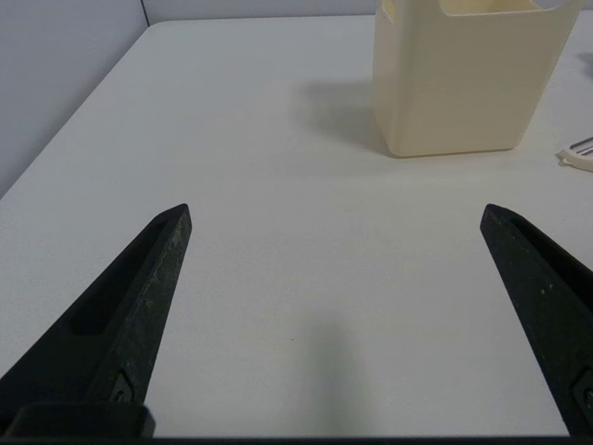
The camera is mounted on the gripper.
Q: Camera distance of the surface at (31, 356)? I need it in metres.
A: That's 0.07m.
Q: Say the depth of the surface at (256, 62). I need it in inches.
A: It's 18in away.
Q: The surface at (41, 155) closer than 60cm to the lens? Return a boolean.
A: true
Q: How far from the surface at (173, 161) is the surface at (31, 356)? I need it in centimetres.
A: Roughly 28cm.
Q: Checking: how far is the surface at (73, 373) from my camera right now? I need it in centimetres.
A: The camera is 7cm from the surface at (73, 373).
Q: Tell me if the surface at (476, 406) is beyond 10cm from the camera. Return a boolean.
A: true
